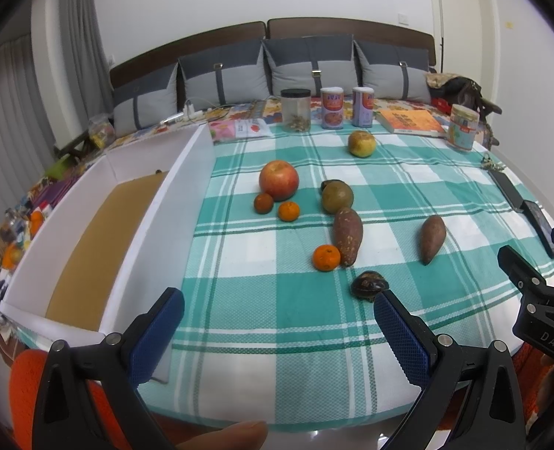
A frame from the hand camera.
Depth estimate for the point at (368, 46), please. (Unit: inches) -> 41.3 inches.
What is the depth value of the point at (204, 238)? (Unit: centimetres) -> 33.3 centimetres.
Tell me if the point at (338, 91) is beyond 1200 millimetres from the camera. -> Nope.
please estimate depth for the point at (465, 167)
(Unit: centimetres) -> 41.1 centimetres.
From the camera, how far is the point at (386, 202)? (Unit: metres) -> 0.346 metres.
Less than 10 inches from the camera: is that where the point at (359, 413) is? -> Yep.
